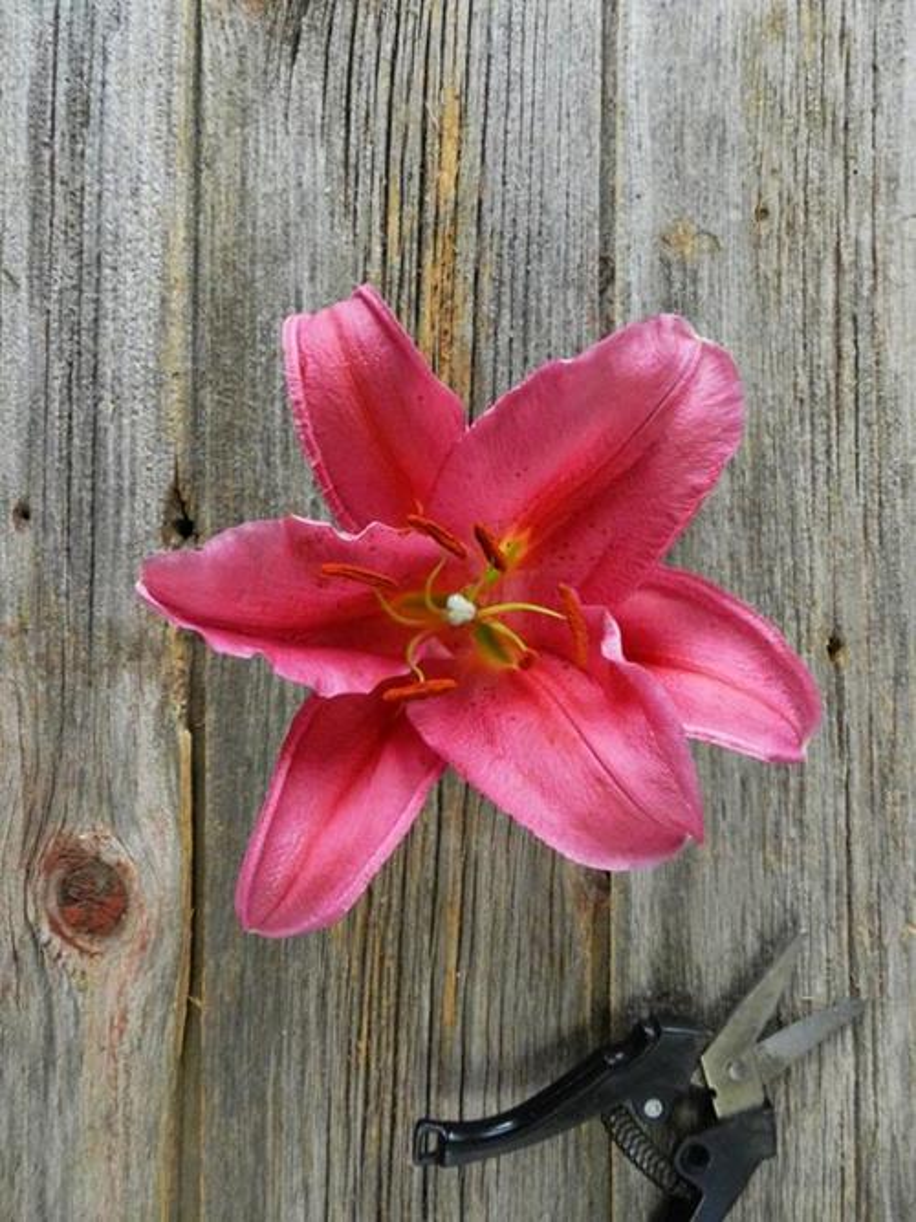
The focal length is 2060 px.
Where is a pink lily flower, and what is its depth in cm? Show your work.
Position in the image: (490, 607)
Edges: (237, 893), (737, 420)
Size in pixels = √((737 - 237)² + (893 - 420)²) = 688 px
Real size ≈ 18.0 cm
Depth = focal length × real size / size in pixels = 2060 × 18.0 / 688 = 53.9 cm
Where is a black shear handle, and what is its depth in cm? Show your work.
Position in the image: (537, 1109)
Edges: (418, 1164), (658, 1037)
Size in pixels = √((658 - 418)² + (1164 - 1037)²) = 272 px
Real size ≈ 8.1 cm
Depth = focal length × real size / size in pixels = 2060 × 8.1 / 272 = 61.3 cm
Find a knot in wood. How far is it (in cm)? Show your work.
Position in the image: (85, 889)
Edges: (81, 836), (90, 953)
Size in pixels = √((90 - 81)² + (953 - 836)²) = 117 px
Real size ≈ 3.6 cm
Depth = focal length × real size / size in pixels = 2060 × 3.6 / 117 = 63.4 cm
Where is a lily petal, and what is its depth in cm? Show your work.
Position in the image: (598, 458)
Edges: (466, 532), (730, 363)
Size in pixels = √((730 - 466)² + (532 - 363)²) = 313 px
Real size ≈ 8.2 cm
Depth = focal length × real size / size in pixels = 2060 × 8.2 / 313 = 54.0 cm
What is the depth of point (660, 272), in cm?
64.2
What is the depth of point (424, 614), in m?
0.54
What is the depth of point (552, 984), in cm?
64.0
